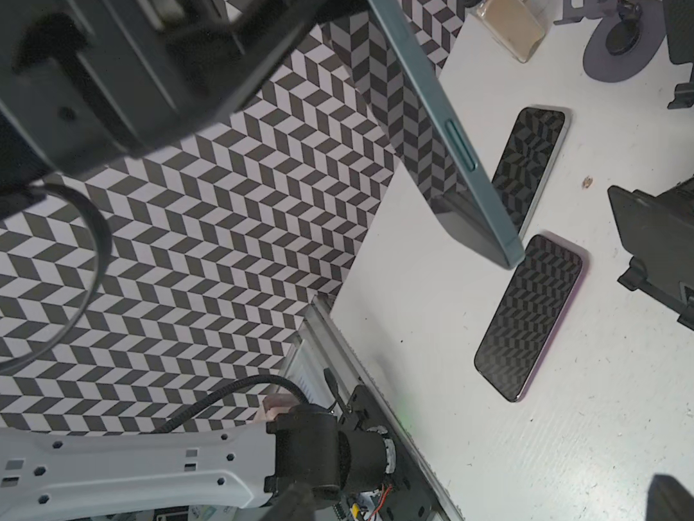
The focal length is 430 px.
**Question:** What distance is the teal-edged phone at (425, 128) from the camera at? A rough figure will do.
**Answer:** 14 centimeters

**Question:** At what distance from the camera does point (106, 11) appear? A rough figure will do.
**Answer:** 10 centimeters

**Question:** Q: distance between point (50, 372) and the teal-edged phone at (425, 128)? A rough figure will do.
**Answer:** 66 centimeters

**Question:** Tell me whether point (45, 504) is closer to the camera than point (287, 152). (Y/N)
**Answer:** Y

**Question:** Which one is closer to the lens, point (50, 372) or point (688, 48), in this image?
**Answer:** point (688, 48)

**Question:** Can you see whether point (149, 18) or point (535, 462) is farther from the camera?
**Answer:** point (535, 462)

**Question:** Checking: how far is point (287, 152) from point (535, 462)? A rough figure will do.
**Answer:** 47 centimeters

